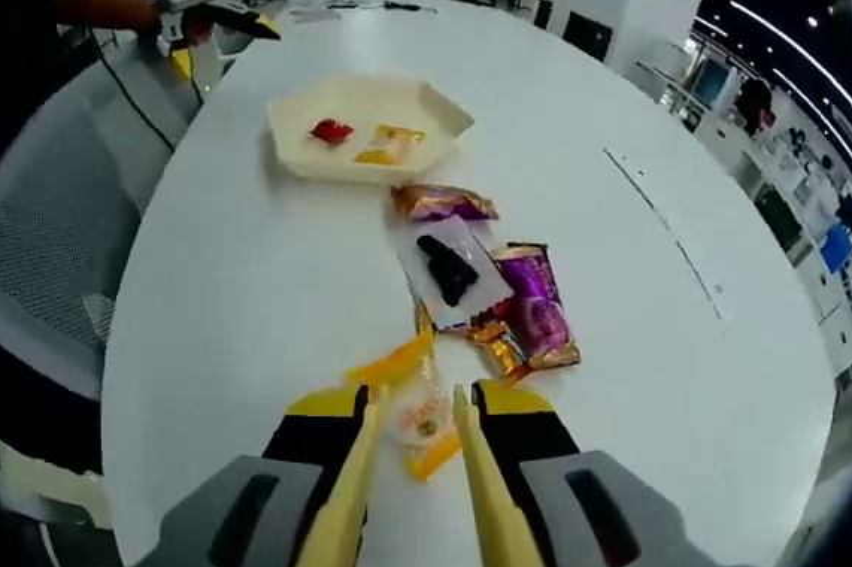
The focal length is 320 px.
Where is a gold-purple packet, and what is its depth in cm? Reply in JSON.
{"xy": [445, 203], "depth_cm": 24.0}
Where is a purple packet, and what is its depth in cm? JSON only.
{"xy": [536, 315], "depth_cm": 17.8}
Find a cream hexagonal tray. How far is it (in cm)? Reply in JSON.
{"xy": [442, 118], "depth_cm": 33.7}
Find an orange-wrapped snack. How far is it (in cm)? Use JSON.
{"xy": [387, 145], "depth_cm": 26.3}
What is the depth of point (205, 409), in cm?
13.6
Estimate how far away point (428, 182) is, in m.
0.282
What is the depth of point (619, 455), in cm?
14.5
